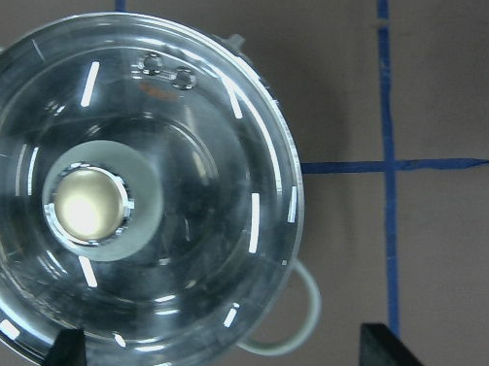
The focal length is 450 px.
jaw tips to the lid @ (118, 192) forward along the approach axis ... 76mm.
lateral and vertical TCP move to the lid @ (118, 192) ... Left: 47mm and up: 39mm.
